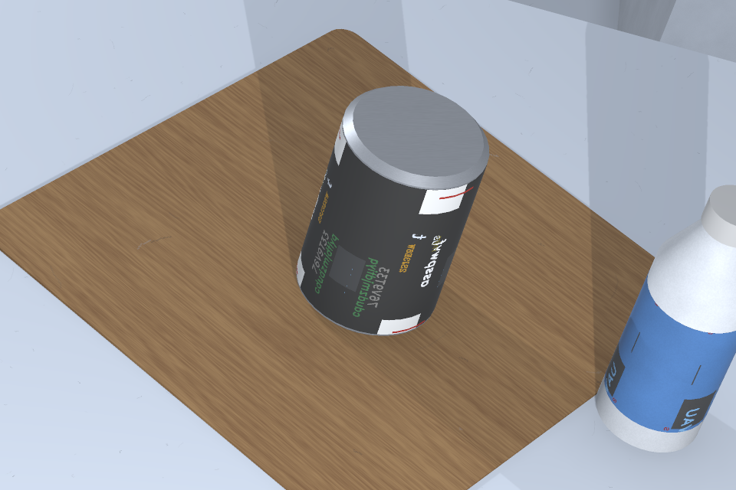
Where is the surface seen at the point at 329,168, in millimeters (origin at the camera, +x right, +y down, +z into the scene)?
(-19, -38, 1409)

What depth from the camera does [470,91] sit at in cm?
161.0

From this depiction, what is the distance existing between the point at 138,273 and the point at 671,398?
273mm

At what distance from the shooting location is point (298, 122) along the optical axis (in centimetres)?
155.2

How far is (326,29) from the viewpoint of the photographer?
5.312 ft

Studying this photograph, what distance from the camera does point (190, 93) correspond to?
5.083ft

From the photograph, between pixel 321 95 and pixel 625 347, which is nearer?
pixel 625 347

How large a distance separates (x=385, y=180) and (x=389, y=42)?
26.6 centimetres

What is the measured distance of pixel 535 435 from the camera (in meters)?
1.421

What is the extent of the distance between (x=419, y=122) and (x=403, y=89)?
24mm

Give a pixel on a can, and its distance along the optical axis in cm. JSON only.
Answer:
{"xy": [391, 210], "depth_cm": 138.2}

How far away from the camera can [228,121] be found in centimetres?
153.8

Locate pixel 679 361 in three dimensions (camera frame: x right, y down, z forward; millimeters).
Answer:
(151, 57, 1390)

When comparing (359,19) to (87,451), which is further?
(359,19)

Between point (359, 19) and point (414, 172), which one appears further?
point (359, 19)

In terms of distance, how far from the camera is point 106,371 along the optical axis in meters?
1.383

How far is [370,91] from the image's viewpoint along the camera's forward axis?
1410 mm

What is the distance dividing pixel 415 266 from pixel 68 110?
0.226m
